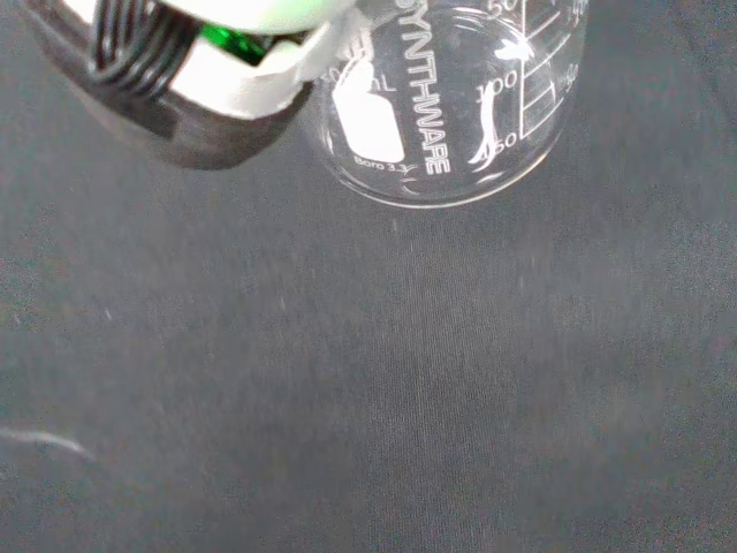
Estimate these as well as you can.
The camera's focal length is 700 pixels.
- distance from camera to the black cloth located at <369, 380>? (Unit: m) Answer in JSON.
- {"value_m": 0.21}
- Work out whether the spot at <142, 350> or the spot at <671, 489> is the more distant one. Answer in JSON.
- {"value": "spot at <142, 350>"}
- What's the depth of the spot at <477, 282> in this frame? (Unit: m) Answer in JSON.
- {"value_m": 0.23}
- What distance is there between the spot at <540, 517> and the black cloth located at <369, 380>? (Unit: m) Answer in JSON.
- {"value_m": 0.06}
- What's the distance between the spot at <477, 282> and the spot at <19, 478>? (Unit: m) Answer in JSON.
- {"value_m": 0.15}
- How far is the spot at <671, 489> located from the spot at <142, 350>? (Unit: m) Answer in JSON.
- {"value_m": 0.16}
- What's the additional depth of the spot at <1, 342> compared with the spot at <540, 517>? (Unit: m) Answer in JSON.
- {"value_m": 0.05}
- please estimate depth for the spot at <598, 363>
(Unit: m) Answer in JSON.
- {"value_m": 0.21}
